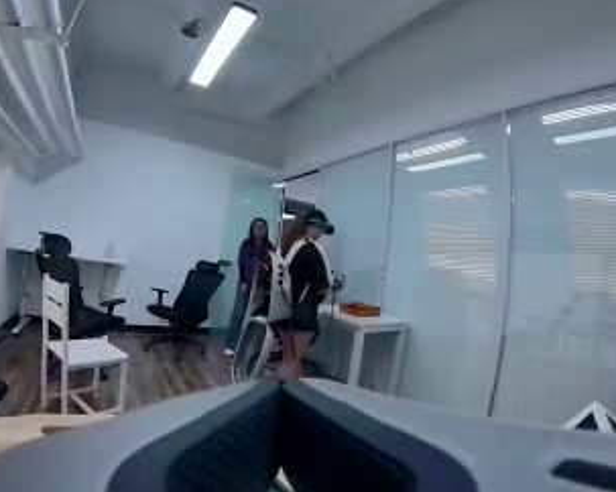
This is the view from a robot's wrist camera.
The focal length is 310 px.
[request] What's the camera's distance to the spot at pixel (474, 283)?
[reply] 7.1 feet
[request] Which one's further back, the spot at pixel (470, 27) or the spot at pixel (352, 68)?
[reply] the spot at pixel (352, 68)
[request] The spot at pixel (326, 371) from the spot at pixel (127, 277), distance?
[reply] 8.5 feet
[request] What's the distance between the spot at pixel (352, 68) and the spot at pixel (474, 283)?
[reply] 9.5 feet
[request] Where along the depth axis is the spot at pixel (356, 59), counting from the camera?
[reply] 11.2 feet
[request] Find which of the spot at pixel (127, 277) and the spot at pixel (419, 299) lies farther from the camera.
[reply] the spot at pixel (127, 277)
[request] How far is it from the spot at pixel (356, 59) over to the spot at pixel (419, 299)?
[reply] 9.6 feet
